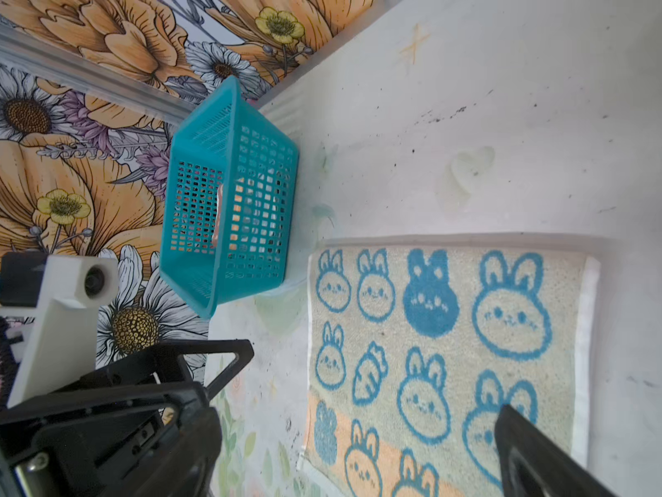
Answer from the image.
> Someone sees this photo directly on a screen. Which half, left or right, should they look at to find the part of the towel located at (x=446, y=334)?
Right.
> If the image were mirrored left to right before planning, on which side, left or right, would the teal basket located at (x=231, y=149) appear?
Right.
> Should a centred tool travel away from or towards the left side of the frame to grab the towel located at (x=446, y=334)?
Away from.
